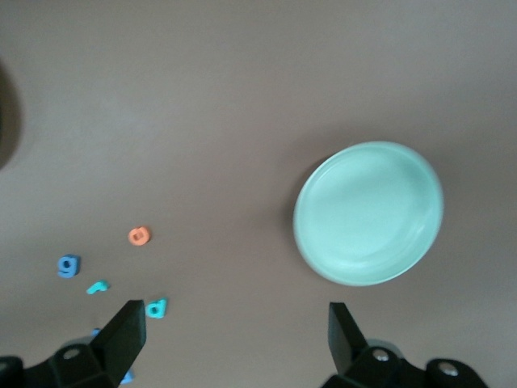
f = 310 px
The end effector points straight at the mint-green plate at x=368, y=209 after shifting 16 centimeters right and 1 centimeter up.
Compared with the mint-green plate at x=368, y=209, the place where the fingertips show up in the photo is lower.
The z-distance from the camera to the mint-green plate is 44 centimeters.
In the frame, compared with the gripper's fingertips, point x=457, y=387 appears lower.
